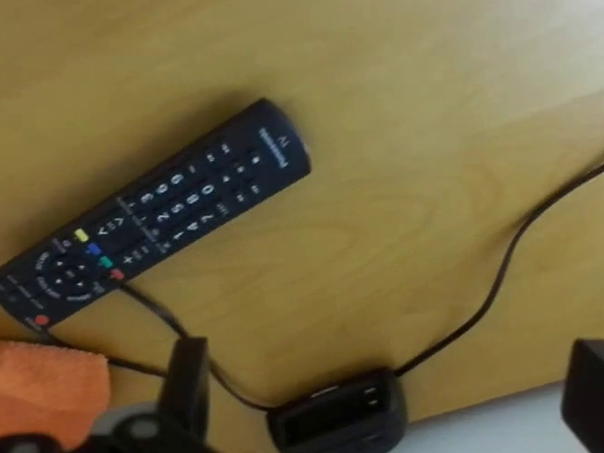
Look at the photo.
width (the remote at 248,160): 4.7 cm
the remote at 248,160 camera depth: 36.4 cm
